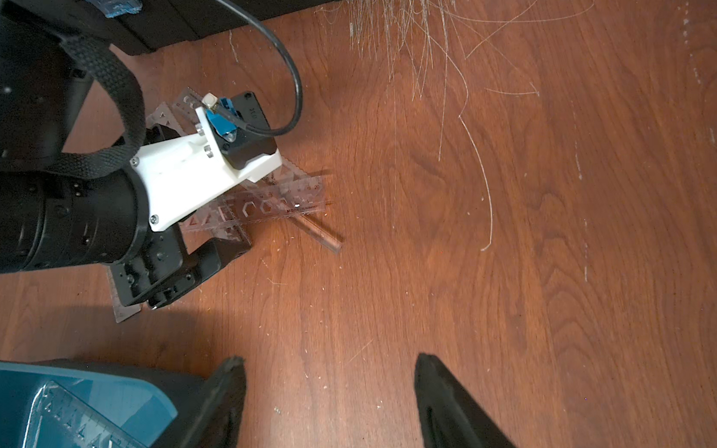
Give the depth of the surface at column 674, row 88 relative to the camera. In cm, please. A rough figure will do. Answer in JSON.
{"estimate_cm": 25}
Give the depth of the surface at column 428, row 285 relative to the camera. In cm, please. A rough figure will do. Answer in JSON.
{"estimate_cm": 25}
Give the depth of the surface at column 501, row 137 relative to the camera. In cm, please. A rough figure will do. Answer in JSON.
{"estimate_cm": 26}
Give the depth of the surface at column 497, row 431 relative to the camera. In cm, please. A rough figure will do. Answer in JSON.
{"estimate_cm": 7}
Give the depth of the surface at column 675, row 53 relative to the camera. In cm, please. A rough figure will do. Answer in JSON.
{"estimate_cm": 26}
